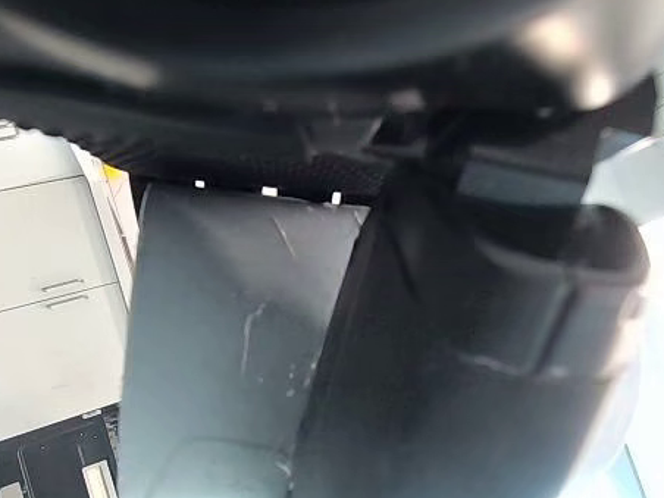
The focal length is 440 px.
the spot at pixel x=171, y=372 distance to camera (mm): 78
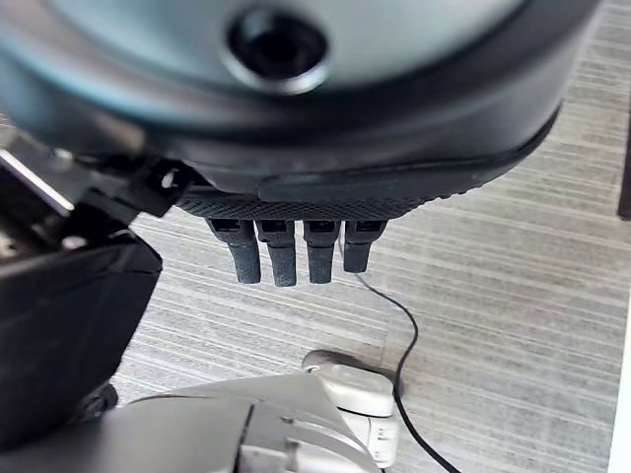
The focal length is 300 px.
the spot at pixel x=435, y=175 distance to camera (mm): 67
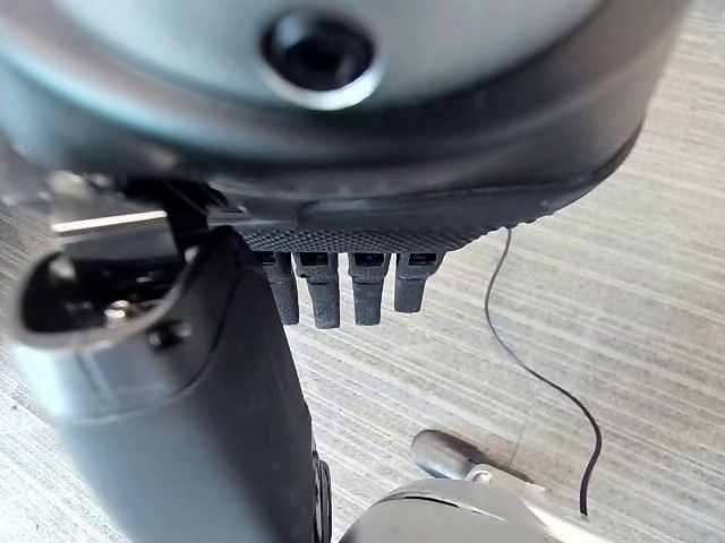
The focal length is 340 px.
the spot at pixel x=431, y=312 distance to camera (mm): 556
